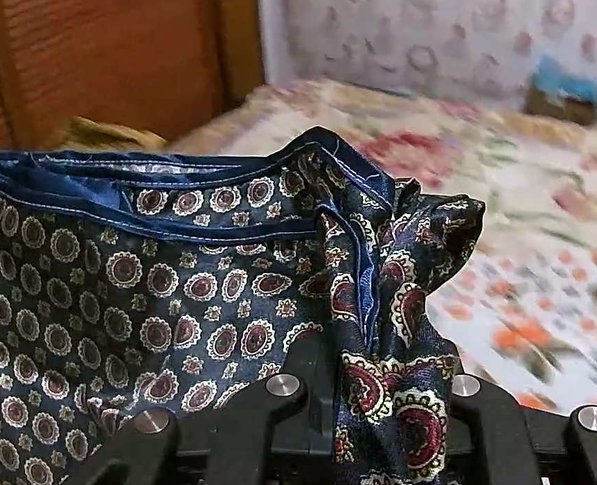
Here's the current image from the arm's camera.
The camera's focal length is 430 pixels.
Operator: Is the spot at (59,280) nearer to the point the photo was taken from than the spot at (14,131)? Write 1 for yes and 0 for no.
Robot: 1
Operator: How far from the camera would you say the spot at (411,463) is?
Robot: 75 mm
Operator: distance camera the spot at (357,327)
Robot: 103 mm
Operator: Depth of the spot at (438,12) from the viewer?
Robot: 1666 mm
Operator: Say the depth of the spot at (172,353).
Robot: 171 mm
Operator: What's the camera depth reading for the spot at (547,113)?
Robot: 1419 mm
